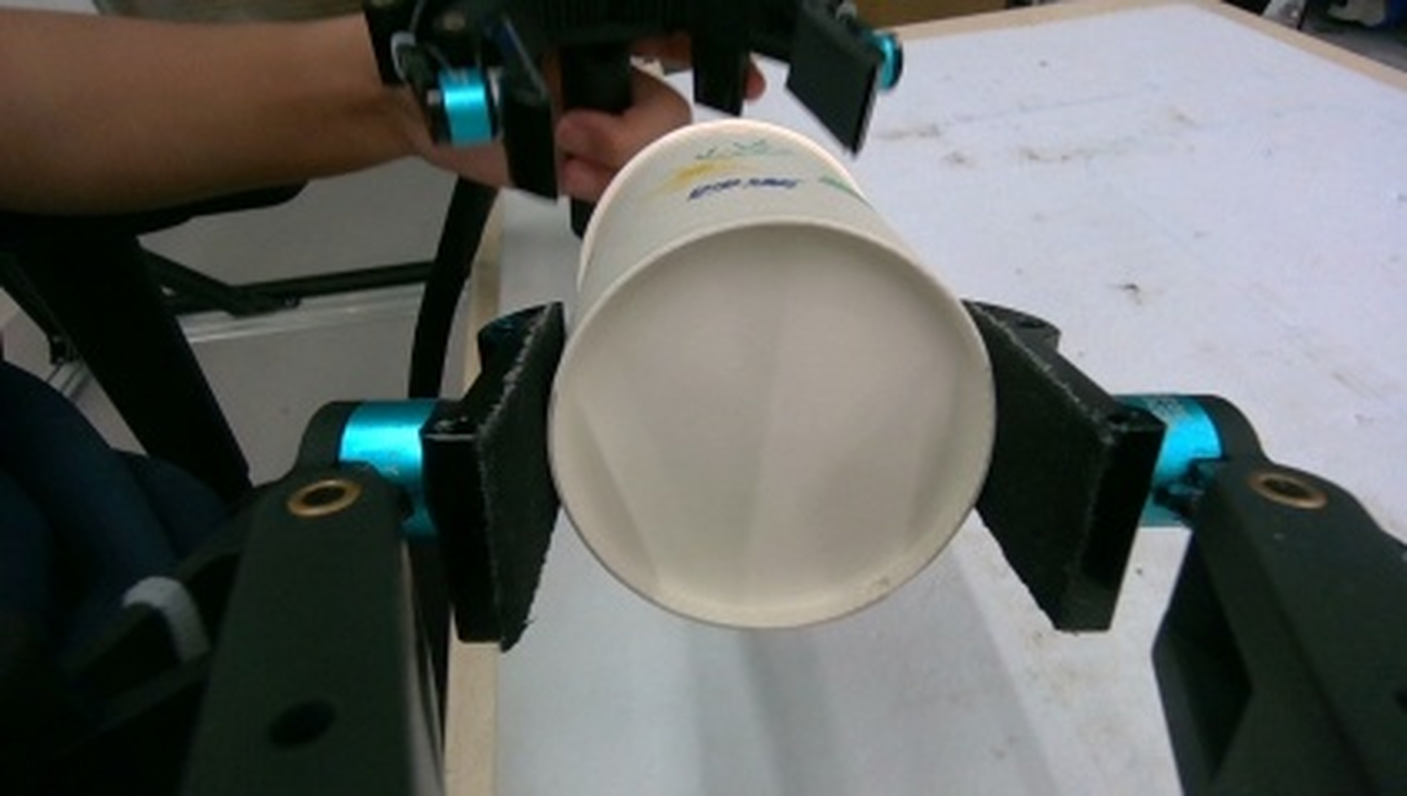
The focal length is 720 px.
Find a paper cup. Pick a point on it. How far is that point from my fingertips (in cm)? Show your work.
Where the fingertips would meet: at (760, 439), depth: about 11.2 cm
Paper cup: at (768, 432), depth: about 8.4 cm
Forward = object depth - fingertip depth = 8.4 - 11.2 = -2.8 cm
Right of the fingertips: about -0.1 cm
Down from the fingertips: about -0.2 cm
Distance = sqrt(forward^2 + right^2 + down^2) = sqrt((-2.8)^2 + (-0.1)^2 + (-0.2)^2) = 2.8 cm
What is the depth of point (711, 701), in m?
0.186
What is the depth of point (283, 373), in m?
1.302
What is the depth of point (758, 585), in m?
0.091
